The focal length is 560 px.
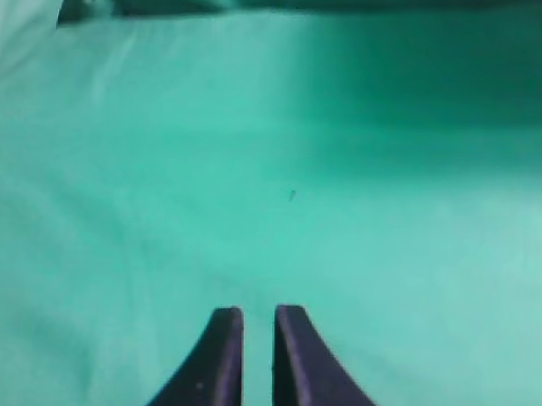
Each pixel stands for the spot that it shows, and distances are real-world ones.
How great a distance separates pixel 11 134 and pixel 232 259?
265 millimetres

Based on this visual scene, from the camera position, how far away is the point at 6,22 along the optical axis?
547 mm

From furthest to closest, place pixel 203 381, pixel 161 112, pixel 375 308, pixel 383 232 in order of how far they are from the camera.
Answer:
pixel 161 112 > pixel 383 232 > pixel 375 308 > pixel 203 381

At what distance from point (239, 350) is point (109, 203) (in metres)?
0.316

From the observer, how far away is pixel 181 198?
0.394 metres

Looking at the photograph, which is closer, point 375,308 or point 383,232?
point 375,308

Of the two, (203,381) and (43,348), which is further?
(43,348)

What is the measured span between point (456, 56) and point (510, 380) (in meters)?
0.387

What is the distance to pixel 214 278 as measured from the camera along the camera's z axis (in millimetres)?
328

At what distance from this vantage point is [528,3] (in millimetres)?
682

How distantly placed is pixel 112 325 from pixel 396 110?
0.302 m

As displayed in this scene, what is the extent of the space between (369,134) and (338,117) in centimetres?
3.8

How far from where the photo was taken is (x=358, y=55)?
23.08 inches

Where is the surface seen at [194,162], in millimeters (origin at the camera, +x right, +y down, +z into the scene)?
(-60, -32, 433)

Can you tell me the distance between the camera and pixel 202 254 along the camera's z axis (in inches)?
13.60

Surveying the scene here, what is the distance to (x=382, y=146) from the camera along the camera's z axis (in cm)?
43.8

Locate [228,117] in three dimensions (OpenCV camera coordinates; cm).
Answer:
(-3.7, -7.5, 48.9)

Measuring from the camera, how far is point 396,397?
0.260m

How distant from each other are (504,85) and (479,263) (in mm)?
246

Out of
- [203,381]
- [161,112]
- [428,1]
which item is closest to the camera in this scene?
[203,381]

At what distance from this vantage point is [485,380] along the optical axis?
0.266m

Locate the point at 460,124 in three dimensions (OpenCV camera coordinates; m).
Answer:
(0.153, -0.063, 0.460)

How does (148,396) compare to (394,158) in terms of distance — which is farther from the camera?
(394,158)
